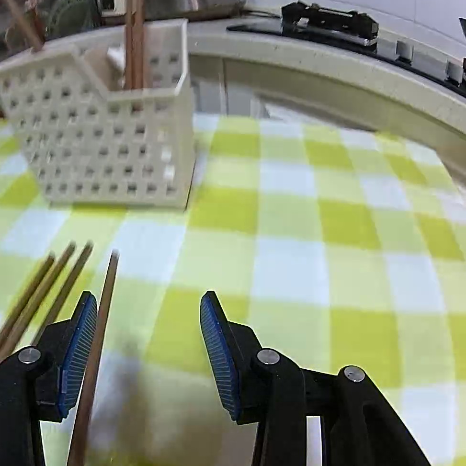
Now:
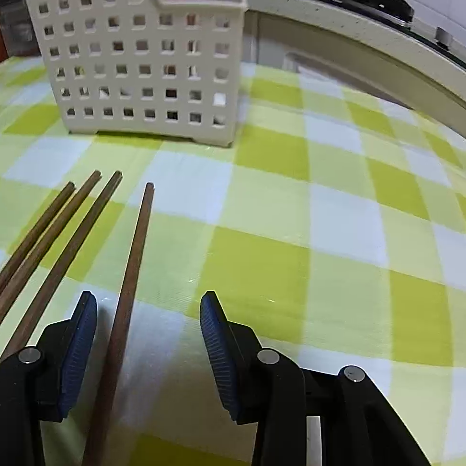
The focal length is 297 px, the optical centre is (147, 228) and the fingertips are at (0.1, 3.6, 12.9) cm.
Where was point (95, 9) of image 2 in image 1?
[55, 104]
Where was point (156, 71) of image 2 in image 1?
[112, 154]
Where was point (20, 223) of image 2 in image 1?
[12, 290]
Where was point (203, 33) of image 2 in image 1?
[146, 118]
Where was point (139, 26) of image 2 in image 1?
[92, 116]
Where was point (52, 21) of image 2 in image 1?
[22, 115]
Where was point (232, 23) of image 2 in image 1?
[170, 106]
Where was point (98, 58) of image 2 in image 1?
[64, 145]
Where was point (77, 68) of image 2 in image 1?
[48, 153]
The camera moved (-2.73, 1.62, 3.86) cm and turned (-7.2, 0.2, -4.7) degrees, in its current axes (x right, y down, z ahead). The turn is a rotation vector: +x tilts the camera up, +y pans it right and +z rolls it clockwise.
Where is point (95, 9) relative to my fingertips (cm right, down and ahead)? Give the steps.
Match in image 1: (55, 104)
Lens distortion: too large to triangulate
Depth ≈ 14.8 cm
Right of the camera ≈ -3.3 cm
Down from the camera ≈ -13.9 cm
From the fingertips = (right, down, depth) − fingertips = (-3.3, -13.9, 14.8) − (0.1, 3.6, 12.9) = (-3.4, -17.5, 1.9) cm
Would the fingertips close on that exact spot? no
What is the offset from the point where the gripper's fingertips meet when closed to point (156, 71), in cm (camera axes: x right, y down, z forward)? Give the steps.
Match in image 1: (112, 154)
Lens distortion: significant, but it mostly cancels in the depth
Without the rotation = (112, 154) rotated by (7.2, -0.2, 4.7) degrees = (117, 110)
Disparity in x = 117 − 156 = -39 px
Pixels from centre = 117 − 147 = -30 px
Depth = (focal length × move right − pixels from centre × move ahead) ÷ disparity = (297 × (-2.73) − (-30) × 3.86) ÷ (-39) = (-810.81 − (-115.8)) ÷ (-39) = -695.01 ÷ (-39) = 17.8 cm
Right of the camera ≈ 0.6 cm
Down from the camera ≈ -10.5 cm
From the fingertips = (right, down, depth) − fingertips = (0.6, -10.5, 17.8) − (0.1, 3.6, 12.9) = (0.5, -14.1, 4.9) cm
Would the fingertips close on that exact spot? no
